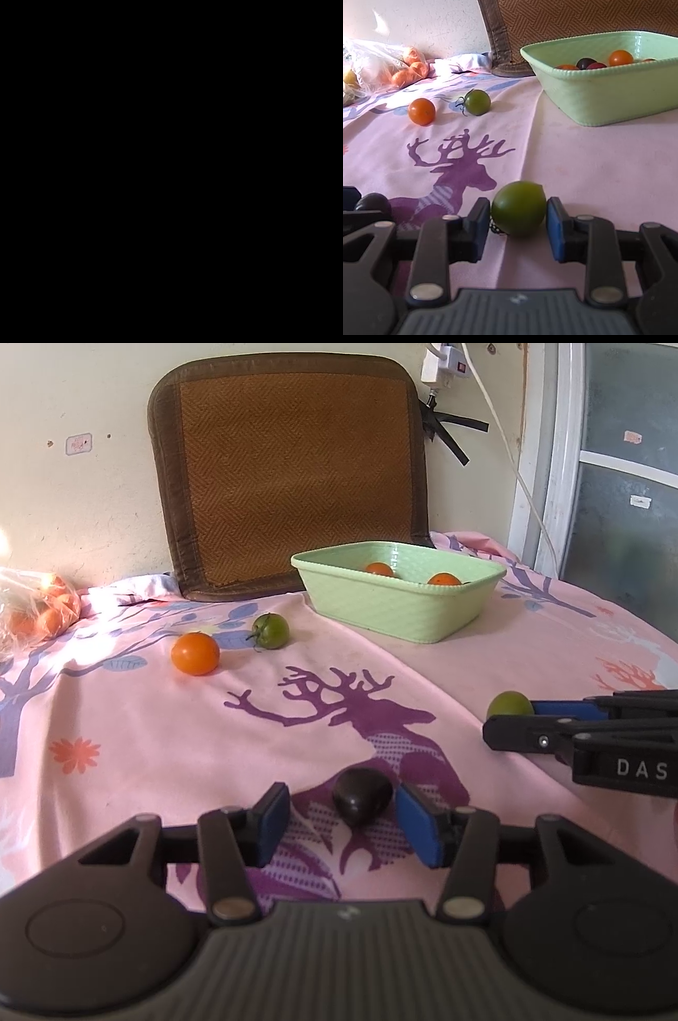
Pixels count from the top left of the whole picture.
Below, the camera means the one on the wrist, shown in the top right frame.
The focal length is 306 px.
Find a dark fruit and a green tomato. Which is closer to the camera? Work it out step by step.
Dark fruit: pixel (372, 203), depth ≈ 16.5 cm
Green tomato: pixel (519, 207), depth ≈ 13.5 cm
Comparison: 13.5 < 16.5
Closer: green tomato
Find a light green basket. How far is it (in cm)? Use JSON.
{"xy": [622, 91], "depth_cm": 22.6}
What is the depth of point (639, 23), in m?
0.45
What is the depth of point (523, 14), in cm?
48.8
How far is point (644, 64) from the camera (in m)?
0.21
